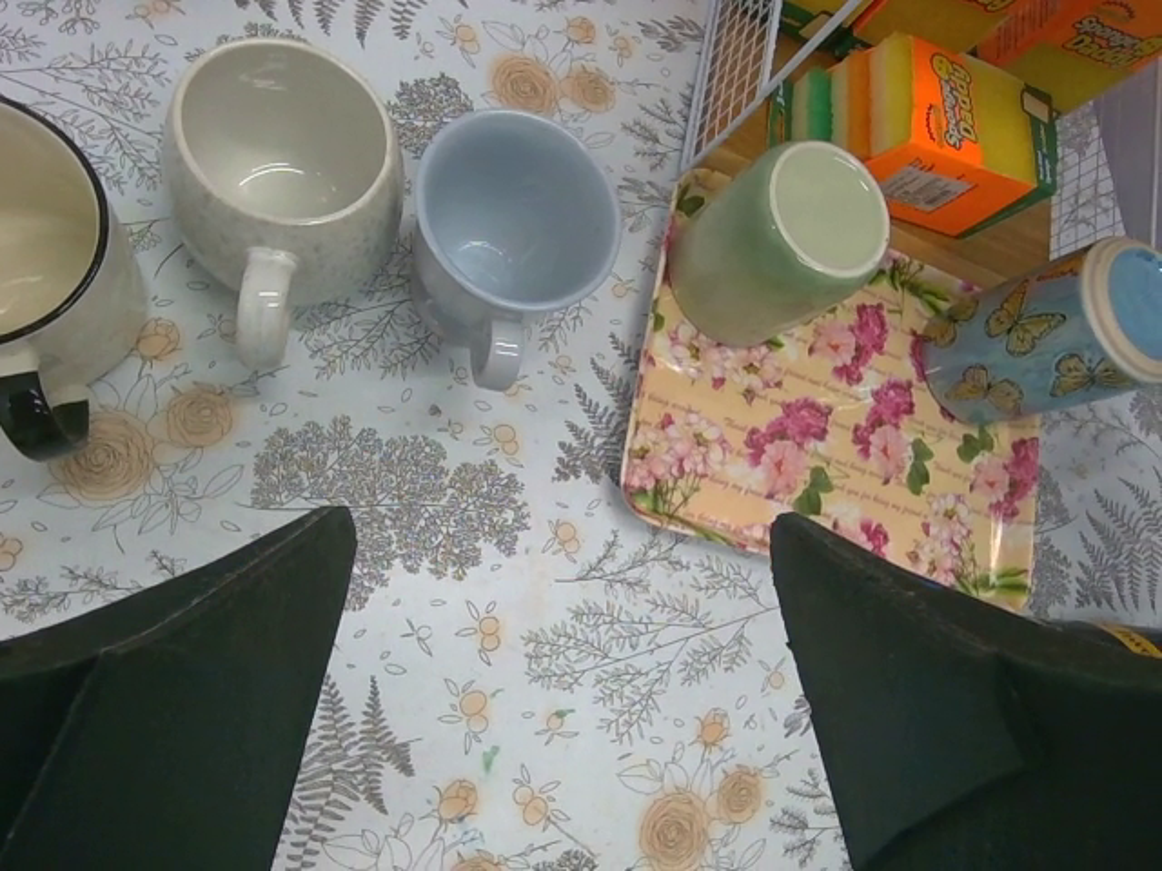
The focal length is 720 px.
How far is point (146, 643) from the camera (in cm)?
7.9
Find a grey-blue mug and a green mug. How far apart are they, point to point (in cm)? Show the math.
Grey-blue mug: at (512, 207), depth ≈ 32.6 cm
Green mug: at (781, 238), depth ≈ 33.1 cm
Gap across the image ≈ 12.5 cm
Depth gap = 33.1 − 32.6 = 0.5 cm
Straight-line distance = √(gap across the image² + depth gap²) = √(12.5² + 0.5²) = 12.5 cm
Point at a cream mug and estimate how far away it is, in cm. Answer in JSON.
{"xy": [282, 137], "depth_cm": 32.6}
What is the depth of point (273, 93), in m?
0.293
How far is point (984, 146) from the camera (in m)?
0.405
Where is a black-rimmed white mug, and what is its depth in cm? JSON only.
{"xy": [46, 238], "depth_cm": 30.1}
